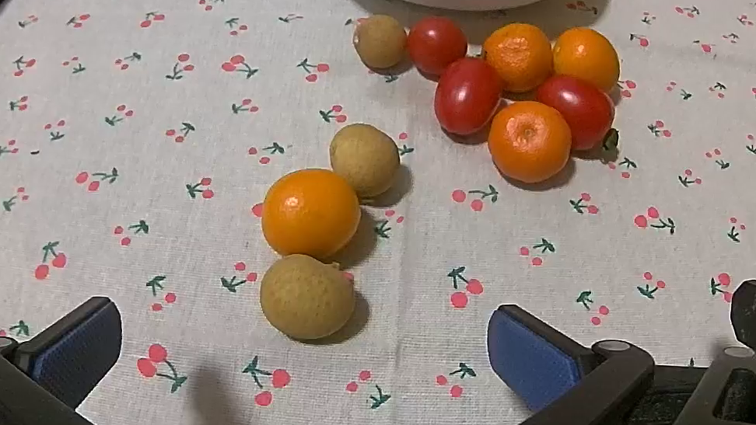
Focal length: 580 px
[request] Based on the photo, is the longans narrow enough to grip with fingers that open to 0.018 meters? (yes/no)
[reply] no
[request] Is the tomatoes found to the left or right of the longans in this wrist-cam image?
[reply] right
